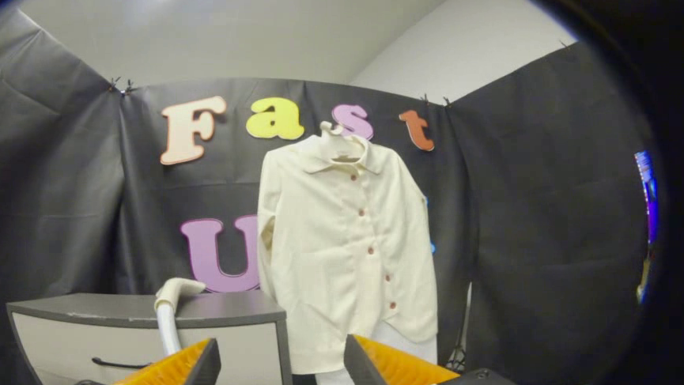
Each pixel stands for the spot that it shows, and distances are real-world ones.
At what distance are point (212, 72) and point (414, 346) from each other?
266.6 cm

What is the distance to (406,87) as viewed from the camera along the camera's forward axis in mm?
2056

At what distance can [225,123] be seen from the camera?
0.95 metres

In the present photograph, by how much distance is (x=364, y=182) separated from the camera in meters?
0.69

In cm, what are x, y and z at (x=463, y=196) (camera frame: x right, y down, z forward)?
(66.0, -0.1, 129.1)

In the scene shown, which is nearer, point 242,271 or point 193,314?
point 193,314

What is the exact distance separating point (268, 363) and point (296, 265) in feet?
0.83

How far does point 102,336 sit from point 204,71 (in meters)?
2.50

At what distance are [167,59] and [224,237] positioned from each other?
204.7 cm

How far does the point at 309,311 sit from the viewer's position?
49.3 centimetres

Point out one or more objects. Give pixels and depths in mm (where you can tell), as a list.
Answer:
- grey cabinet (142, 336): 249 mm
- hanger (342, 144)
- cream shirt (346, 249): 593 mm

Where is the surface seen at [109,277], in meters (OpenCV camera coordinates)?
(-0.741, 0.290, 0.541)

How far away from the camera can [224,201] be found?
2.774 feet

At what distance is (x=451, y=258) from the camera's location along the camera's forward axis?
1.14 metres

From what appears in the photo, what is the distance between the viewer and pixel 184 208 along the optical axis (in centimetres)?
77.6

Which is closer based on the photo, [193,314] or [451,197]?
[193,314]

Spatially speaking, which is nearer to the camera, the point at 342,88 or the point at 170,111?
the point at 170,111

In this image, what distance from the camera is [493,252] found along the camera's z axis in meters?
1.13
